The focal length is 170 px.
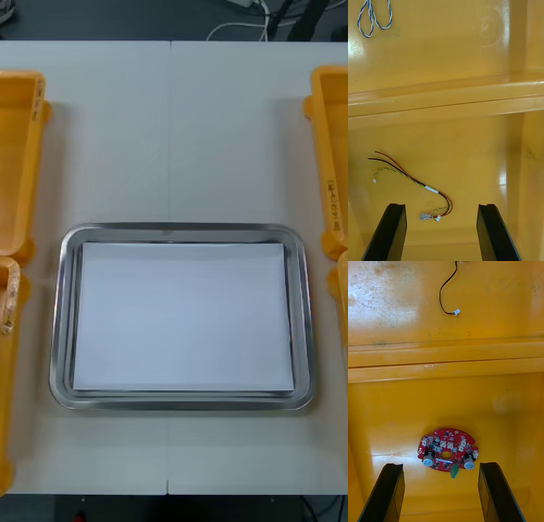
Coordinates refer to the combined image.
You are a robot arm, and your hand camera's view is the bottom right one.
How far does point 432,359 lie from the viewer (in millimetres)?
167

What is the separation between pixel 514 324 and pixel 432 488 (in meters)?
0.294

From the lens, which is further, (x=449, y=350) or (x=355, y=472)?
(x=355, y=472)

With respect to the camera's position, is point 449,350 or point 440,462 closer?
point 449,350

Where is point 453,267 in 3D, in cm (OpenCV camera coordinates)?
(0.9, -14.9, 19.9)

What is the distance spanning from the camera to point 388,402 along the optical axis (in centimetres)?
24.6

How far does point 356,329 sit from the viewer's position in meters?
0.215

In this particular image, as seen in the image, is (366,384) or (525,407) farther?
(525,407)

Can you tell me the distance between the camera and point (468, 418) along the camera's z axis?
25.9 centimetres

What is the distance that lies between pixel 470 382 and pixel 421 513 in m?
0.264

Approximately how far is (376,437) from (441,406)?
0.116 m

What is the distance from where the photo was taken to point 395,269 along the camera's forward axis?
0.196 m

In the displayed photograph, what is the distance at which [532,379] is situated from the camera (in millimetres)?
245

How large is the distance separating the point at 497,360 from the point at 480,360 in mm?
16

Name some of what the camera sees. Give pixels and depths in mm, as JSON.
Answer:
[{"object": "board", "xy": [448, 453], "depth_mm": 270}]

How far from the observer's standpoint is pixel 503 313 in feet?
0.710

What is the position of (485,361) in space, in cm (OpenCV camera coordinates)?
(4.0, -3.0, 17.0)

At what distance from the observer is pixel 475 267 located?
7.85 inches
